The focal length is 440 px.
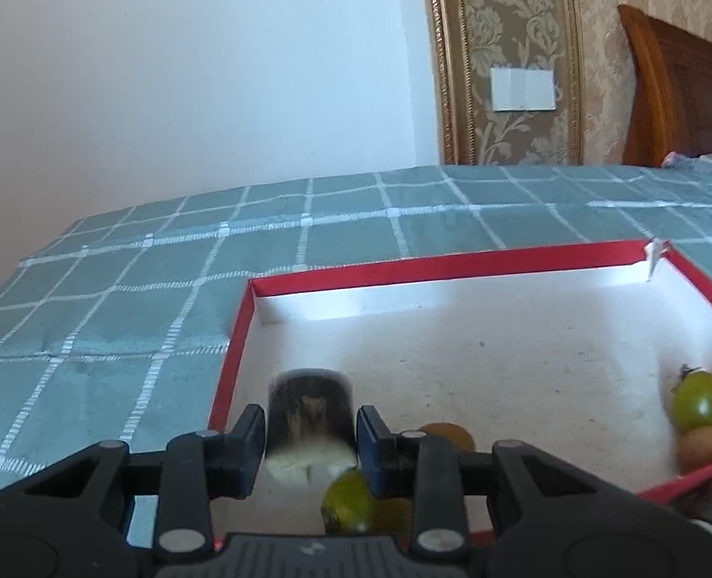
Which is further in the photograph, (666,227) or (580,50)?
(580,50)

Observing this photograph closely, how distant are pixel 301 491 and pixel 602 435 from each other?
0.490ft

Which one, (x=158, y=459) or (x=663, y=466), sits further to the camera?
(x=663, y=466)

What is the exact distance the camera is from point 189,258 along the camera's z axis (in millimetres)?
408

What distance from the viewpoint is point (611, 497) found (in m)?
0.066

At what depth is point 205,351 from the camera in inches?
10.86

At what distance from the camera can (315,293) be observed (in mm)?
289

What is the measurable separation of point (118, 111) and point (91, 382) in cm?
61.0

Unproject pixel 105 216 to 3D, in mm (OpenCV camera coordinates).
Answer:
(-379, -115, 590)

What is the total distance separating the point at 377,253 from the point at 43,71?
0.696 m

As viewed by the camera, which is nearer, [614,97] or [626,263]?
[626,263]

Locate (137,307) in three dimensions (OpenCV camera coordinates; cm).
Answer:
(-17.9, 1.4, 33.1)

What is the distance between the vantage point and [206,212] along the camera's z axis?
1.742 feet

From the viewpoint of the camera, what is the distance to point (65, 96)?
1.993 feet

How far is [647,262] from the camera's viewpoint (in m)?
0.299

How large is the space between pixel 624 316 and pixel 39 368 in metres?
0.425

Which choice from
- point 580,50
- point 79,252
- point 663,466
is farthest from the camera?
point 580,50

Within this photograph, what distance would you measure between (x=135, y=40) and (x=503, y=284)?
72.2cm

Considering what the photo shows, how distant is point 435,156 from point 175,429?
742 millimetres

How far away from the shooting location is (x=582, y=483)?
75 mm

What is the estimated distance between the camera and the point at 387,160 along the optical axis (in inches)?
34.41

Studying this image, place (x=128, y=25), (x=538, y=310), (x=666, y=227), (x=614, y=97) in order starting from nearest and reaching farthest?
(x=538, y=310)
(x=666, y=227)
(x=128, y=25)
(x=614, y=97)

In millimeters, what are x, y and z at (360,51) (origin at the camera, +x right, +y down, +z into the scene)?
(17, -454, 761)
